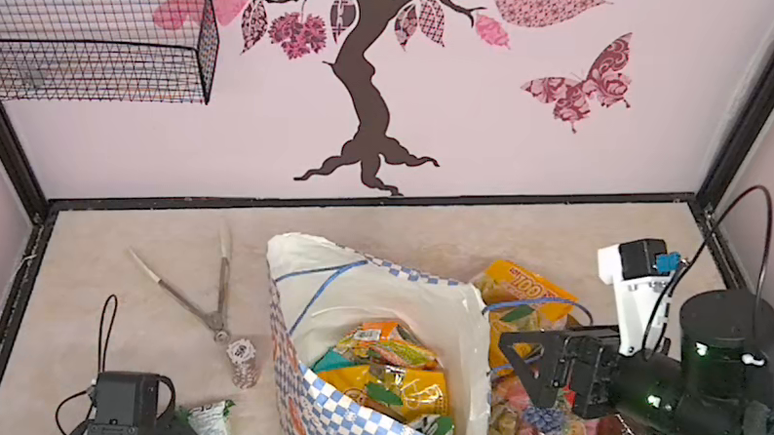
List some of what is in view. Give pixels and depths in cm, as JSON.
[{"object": "black wire basket", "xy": [40, 45], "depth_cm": 124.1}, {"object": "metal tongs", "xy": [219, 330], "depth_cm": 106.1}]
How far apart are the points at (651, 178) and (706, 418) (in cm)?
89.0
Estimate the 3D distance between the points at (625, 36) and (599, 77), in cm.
7.6
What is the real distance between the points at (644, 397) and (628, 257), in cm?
11.2
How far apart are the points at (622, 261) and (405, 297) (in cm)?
37.8
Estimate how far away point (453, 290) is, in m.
0.812
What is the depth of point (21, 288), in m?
1.197
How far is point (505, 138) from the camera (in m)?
1.199
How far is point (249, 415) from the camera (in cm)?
97.7
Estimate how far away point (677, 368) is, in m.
0.541
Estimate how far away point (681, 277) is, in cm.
55.1
